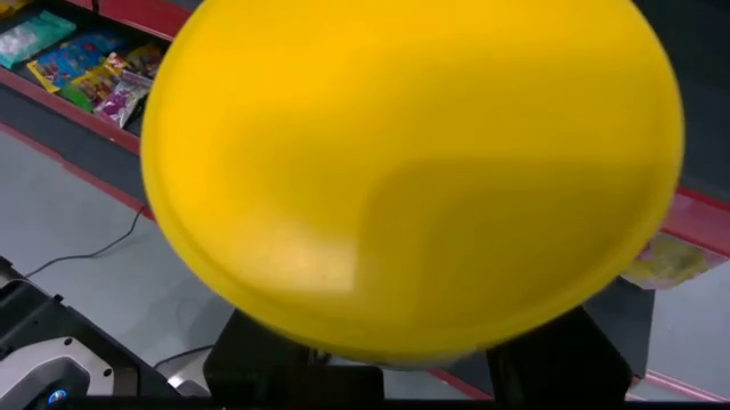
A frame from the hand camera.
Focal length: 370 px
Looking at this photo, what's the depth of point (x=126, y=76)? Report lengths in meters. 0.950 meters
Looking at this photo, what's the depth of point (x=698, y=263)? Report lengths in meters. 0.606 meters
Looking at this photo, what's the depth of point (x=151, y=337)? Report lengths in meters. 1.149 meters
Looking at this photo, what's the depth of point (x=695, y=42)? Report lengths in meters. 0.390 meters
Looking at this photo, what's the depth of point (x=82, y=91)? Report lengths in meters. 0.944 meters
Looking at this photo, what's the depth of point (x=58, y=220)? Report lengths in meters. 1.324 meters
